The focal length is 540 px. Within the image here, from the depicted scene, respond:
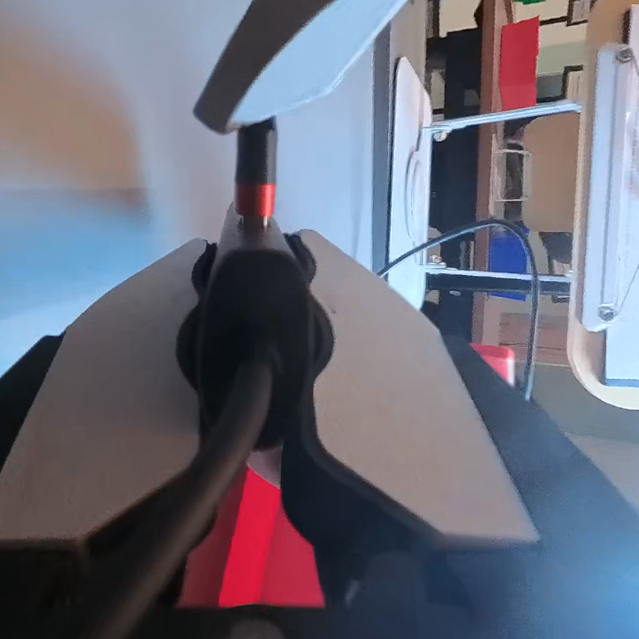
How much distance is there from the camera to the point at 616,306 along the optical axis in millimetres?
429

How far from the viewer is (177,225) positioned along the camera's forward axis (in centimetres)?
17.8

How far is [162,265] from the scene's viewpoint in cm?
11.0

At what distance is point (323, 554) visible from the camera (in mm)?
80

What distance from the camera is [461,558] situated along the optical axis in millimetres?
66

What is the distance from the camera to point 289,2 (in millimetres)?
69

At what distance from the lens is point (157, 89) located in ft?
0.53

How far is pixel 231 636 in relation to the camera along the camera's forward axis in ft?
0.17

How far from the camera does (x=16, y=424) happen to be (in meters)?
0.07
